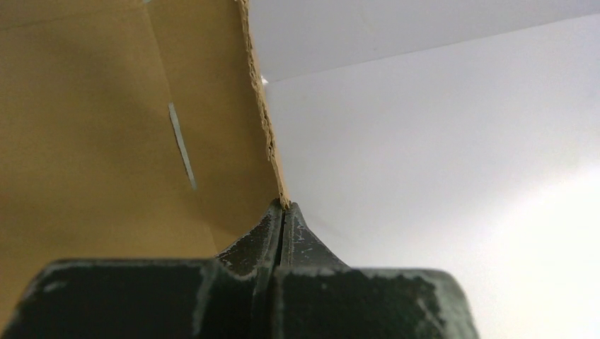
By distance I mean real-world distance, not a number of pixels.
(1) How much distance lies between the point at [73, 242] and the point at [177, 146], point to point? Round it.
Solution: 10 centimeters
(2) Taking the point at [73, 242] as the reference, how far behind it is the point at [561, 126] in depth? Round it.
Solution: 31 centimeters
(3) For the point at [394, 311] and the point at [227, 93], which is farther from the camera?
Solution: The point at [227, 93]
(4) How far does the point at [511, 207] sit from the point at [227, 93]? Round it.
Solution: 53 centimeters
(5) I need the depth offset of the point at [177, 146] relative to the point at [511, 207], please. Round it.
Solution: -33 centimeters
